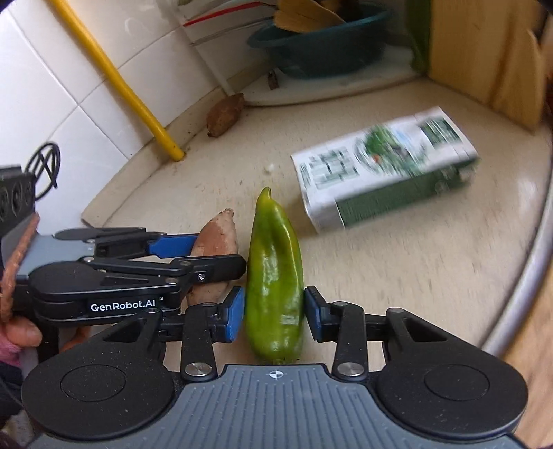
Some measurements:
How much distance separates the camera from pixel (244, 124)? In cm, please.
Roughly 32.1 cm
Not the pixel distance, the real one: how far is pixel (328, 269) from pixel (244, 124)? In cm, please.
Roughly 24.3 cm
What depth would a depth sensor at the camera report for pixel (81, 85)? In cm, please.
Roughly 23.1 cm
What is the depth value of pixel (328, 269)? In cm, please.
Roughly 16.6 cm
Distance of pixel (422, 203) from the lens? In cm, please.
Roughly 16.4 cm
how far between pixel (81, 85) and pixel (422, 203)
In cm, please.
Roughly 42.3 cm
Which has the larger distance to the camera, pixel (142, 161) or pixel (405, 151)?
Pixel (142, 161)
